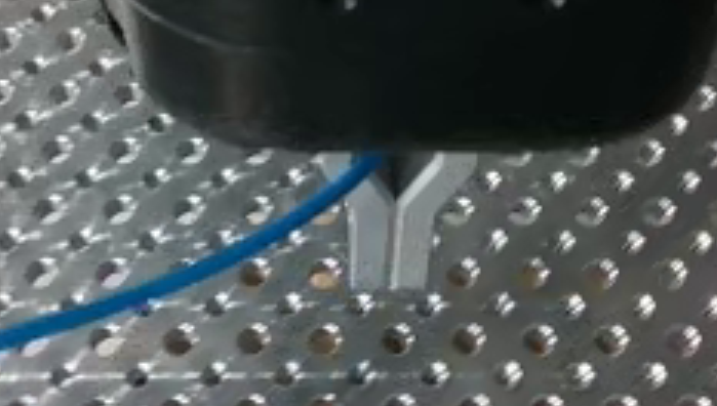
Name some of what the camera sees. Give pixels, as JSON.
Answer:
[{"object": "blue cable", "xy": [41, 333]}]

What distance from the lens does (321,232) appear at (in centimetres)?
27.3

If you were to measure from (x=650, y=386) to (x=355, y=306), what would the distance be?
0.083m

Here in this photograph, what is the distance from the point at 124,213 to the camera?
0.906 ft

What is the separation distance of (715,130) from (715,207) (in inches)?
1.09

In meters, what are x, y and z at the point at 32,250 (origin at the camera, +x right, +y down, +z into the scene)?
(-0.093, 0.014, 0.264)

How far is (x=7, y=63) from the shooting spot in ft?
0.955

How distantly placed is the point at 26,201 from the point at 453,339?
13.0 centimetres

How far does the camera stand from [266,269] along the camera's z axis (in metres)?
0.267

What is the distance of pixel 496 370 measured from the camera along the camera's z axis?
0.848 ft

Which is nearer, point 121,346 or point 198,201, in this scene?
point 121,346

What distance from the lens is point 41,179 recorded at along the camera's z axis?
0.274 meters

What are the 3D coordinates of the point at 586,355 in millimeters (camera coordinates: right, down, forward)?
(63, 42, 262)

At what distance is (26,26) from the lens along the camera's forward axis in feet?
0.978

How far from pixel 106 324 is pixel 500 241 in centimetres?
11.6

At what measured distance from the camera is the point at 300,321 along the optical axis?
260 millimetres

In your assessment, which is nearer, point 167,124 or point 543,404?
point 543,404
